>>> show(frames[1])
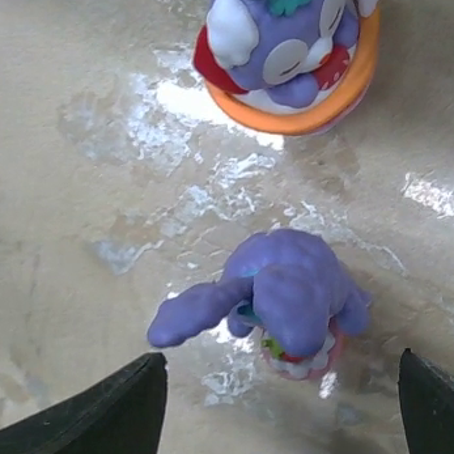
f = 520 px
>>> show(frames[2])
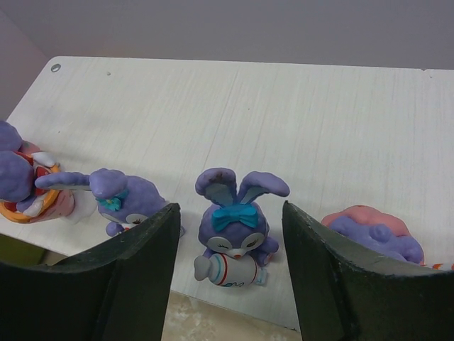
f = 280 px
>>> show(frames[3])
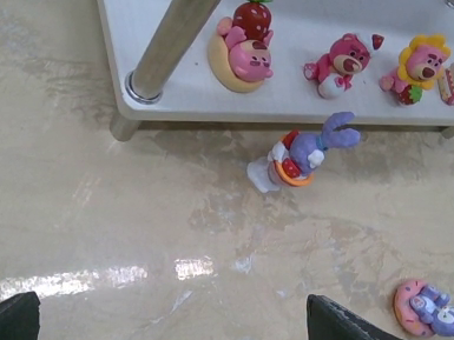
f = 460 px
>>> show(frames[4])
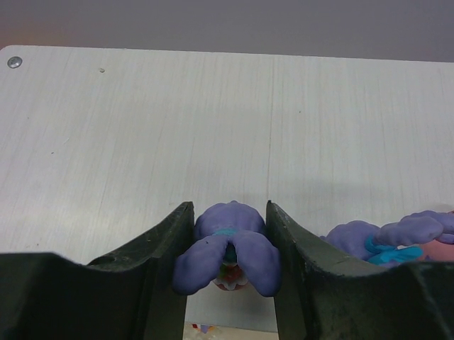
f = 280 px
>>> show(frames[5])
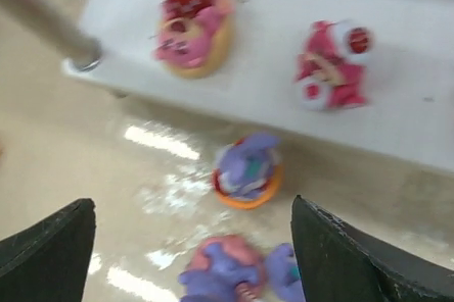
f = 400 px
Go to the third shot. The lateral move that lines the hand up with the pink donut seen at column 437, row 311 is 0.255 m right.
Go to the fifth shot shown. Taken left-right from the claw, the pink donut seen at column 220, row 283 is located 0.019 m right.
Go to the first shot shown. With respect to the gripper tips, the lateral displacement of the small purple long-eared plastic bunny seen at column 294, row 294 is 0.003 m right.
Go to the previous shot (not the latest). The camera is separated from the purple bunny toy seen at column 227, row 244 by 0.100 m.
